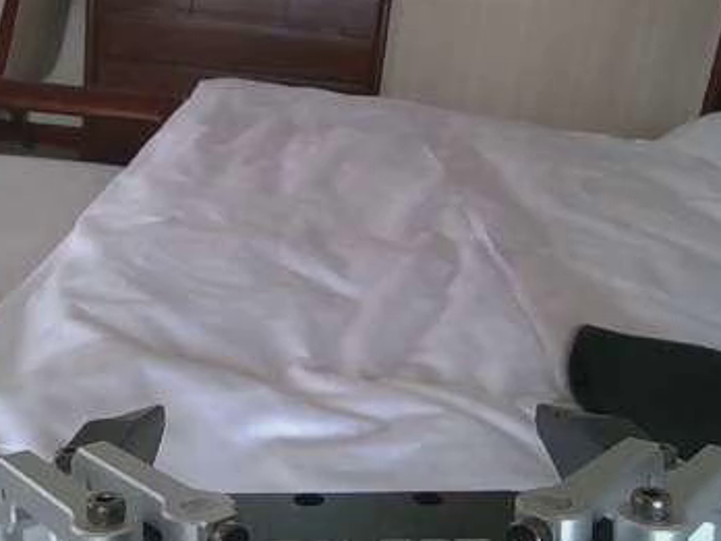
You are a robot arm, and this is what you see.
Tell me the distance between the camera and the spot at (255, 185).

96.5cm

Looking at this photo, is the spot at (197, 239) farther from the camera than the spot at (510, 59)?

no

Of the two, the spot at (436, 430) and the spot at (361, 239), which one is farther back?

the spot at (361, 239)

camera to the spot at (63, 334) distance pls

53.3cm

